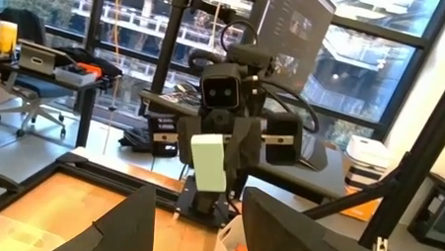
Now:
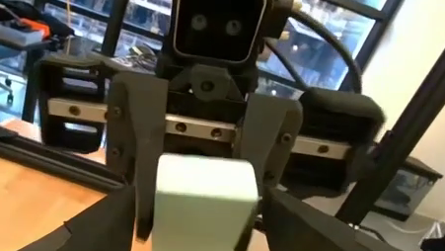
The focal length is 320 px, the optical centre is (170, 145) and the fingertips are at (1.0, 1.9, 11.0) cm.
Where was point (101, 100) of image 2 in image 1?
[175, 131]
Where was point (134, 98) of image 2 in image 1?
[188, 128]
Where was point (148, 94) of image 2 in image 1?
[194, 125]
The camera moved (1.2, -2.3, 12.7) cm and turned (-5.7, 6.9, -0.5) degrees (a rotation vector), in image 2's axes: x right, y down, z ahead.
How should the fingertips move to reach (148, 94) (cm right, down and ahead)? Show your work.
Match in image 1: (194, 125)
Lens distortion: small
Without the rotation = (194, 125) rotated by (5.7, -6.9, 0.5) degrees = (156, 93)
Disparity in x = 156 − 148 = 8 px, too small to triangulate
Depth by eye ≈ 16.4 cm
Right of the camera = (x − centre x) × depth ÷ focal length = (148 − 170) × 16.4 ÷ 320 = -1.1 cm
Down from the camera = (y − centre y) × depth ÷ focal length = (94 − 145) × 16.4 ÷ 320 = -2.6 cm
From the fingertips = (right, down, depth) − fingertips = (-1.1, -2.6, 16.4) − (1.0, 1.9, 11.0) = (-2.1, -4.5, 5.4) cm
Is that point where the fingertips would close? no
